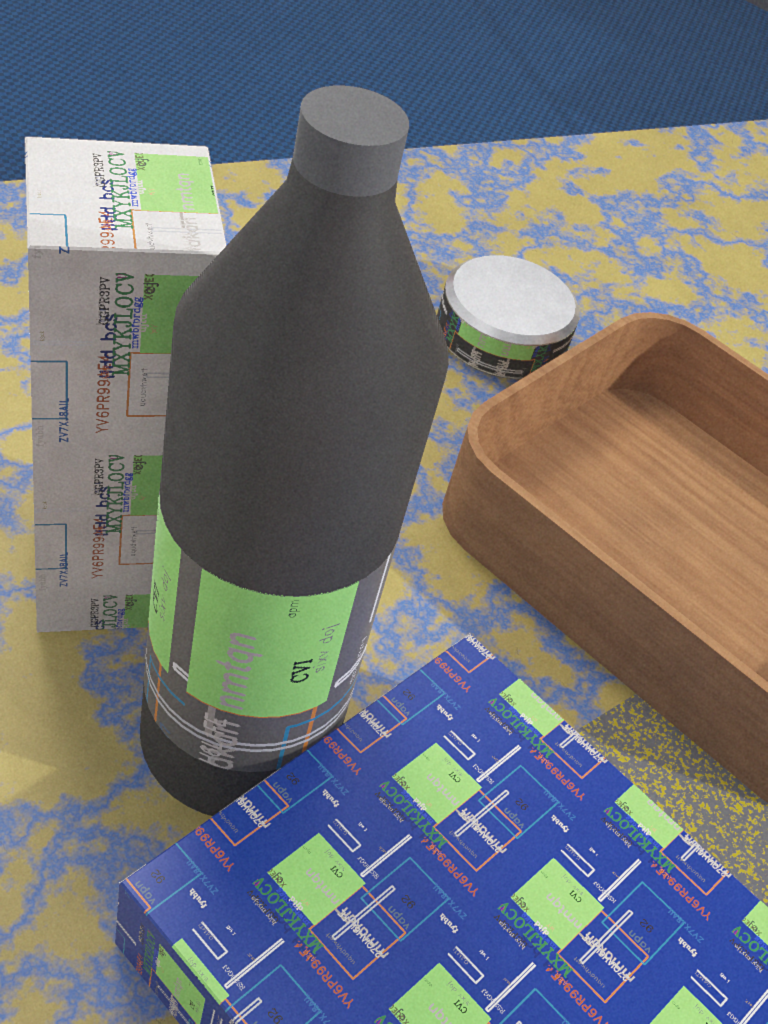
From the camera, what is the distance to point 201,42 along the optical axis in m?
2.313

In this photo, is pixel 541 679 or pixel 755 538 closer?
pixel 541 679

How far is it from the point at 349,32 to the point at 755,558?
2.011 metres

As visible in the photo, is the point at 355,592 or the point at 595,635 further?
the point at 595,635

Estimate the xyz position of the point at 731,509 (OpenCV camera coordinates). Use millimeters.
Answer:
(199, -1, 722)

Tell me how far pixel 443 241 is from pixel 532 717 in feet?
1.377

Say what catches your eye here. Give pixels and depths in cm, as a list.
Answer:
- can (506, 315): 75.5 cm

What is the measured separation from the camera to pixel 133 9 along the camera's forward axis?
2.348 m

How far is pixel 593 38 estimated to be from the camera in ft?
8.619

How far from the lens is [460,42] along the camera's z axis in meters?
2.504

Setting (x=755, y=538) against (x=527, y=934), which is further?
(x=755, y=538)

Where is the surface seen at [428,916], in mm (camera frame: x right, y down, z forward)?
(17, 150, 467)

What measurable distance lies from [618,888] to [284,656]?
16.3cm

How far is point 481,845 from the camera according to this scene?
0.491 meters

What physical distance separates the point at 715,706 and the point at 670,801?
0.049 meters

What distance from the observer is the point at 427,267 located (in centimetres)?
83.2

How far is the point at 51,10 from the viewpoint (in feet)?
7.512

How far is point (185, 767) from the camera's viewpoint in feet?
1.700
